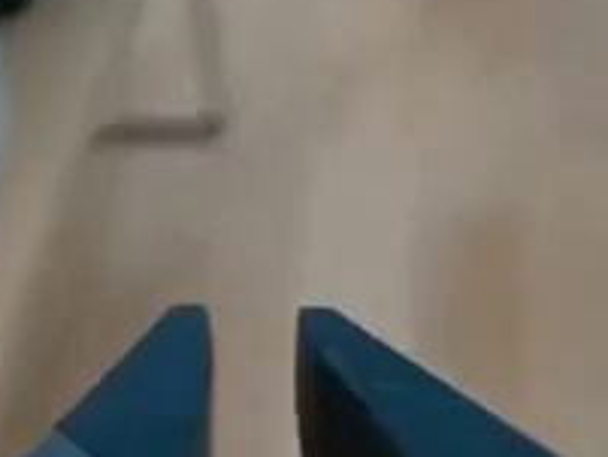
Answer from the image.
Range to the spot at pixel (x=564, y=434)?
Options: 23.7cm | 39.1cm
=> 39.1cm
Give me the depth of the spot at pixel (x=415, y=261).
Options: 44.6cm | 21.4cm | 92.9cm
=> 44.6cm
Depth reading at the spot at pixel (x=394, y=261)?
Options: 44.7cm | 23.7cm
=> 44.7cm
